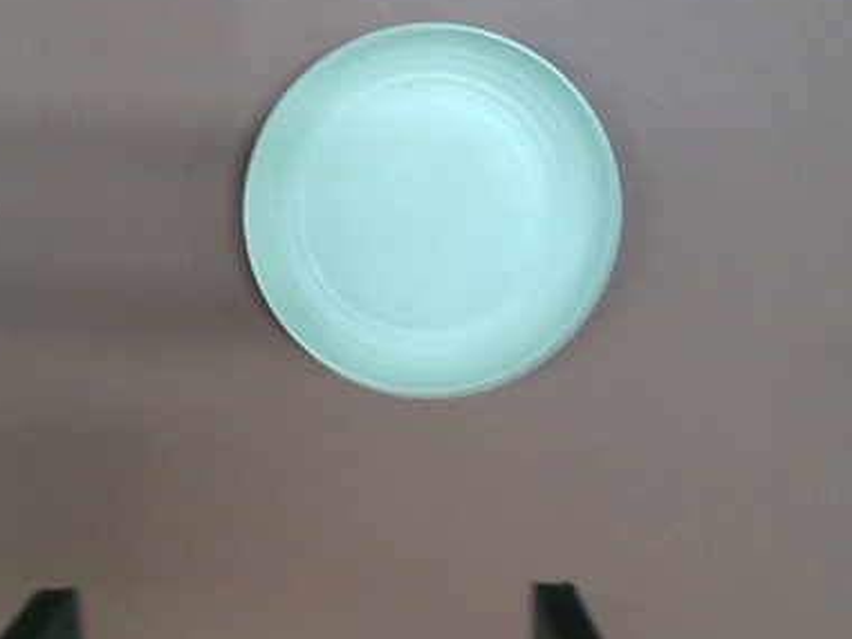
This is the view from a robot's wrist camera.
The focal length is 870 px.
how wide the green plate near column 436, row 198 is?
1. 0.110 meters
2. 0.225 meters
2

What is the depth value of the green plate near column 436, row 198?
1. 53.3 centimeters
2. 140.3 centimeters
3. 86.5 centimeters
1

